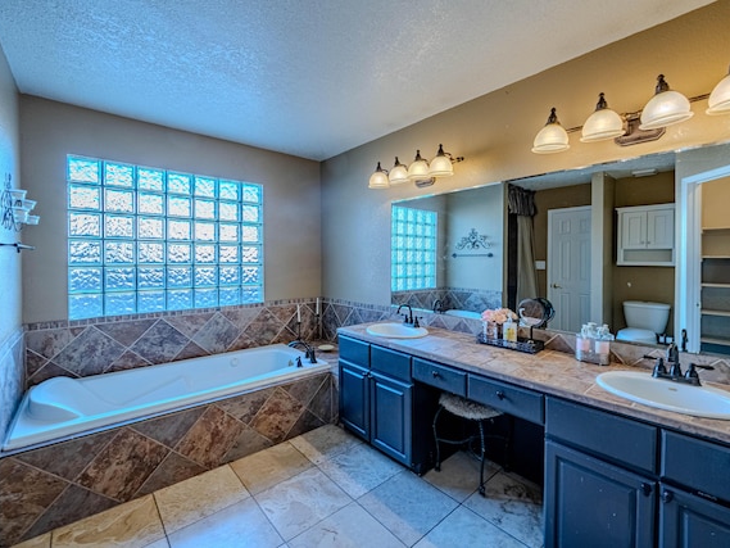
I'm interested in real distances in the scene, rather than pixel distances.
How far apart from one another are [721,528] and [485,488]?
1211 millimetres

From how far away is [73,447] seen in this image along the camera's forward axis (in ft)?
6.41

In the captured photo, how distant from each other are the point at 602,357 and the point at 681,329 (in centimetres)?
37

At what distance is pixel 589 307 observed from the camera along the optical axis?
1.91 m

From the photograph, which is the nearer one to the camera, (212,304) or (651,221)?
(651,221)

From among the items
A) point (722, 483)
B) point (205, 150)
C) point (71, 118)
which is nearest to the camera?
point (722, 483)

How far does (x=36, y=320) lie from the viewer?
2.56m

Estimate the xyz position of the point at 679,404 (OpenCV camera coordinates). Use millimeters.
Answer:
(1371, 570, 1433)

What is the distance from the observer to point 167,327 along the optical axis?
309cm

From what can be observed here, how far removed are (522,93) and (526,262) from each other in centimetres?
109

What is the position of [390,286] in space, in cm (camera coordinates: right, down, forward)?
(25, 12, 318)

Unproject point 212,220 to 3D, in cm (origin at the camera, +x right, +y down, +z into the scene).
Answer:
(-144, -51, 335)

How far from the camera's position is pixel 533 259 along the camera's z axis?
2.20 meters

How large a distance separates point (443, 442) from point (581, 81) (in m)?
2.39

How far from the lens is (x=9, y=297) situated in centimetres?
212

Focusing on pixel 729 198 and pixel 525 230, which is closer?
pixel 729 198

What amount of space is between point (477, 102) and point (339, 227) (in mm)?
1880

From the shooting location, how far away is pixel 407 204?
9.97 ft

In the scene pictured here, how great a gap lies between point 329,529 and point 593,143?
2.54m

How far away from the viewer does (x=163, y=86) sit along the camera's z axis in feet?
7.68

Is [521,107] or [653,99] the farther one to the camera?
[521,107]

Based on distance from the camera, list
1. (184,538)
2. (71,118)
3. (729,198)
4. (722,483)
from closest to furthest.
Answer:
(722,483)
(729,198)
(184,538)
(71,118)

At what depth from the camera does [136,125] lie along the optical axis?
9.55 ft
